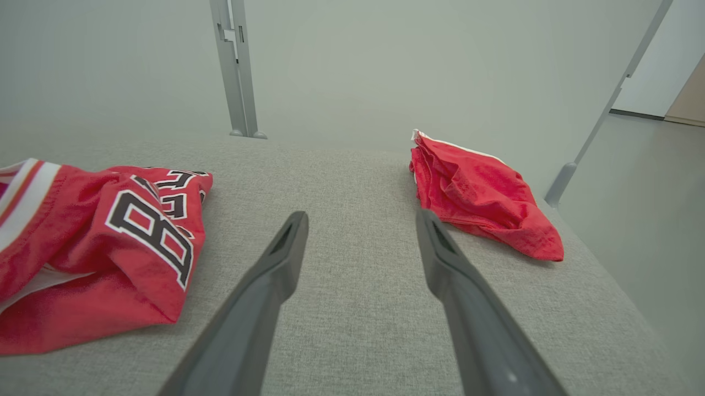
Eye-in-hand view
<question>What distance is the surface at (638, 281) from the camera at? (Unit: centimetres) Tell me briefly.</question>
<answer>Measured from the camera, the surface at (638, 281) is 113.6 cm away.</answer>
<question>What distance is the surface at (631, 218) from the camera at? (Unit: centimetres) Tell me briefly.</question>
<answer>Measured from the camera, the surface at (631, 218) is 154.7 cm away.</answer>
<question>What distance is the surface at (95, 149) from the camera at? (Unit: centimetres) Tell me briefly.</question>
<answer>Measured from the camera, the surface at (95, 149) is 36.7 cm away.</answer>
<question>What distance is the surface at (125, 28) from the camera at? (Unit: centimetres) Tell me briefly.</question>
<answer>Measured from the camera, the surface at (125, 28) is 63.8 cm away.</answer>
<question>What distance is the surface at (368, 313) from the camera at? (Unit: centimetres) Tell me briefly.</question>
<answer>Measured from the camera, the surface at (368, 313) is 20.8 cm away.</answer>
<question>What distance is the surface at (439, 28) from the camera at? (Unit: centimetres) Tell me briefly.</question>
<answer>Measured from the camera, the surface at (439, 28) is 62.1 cm away.</answer>
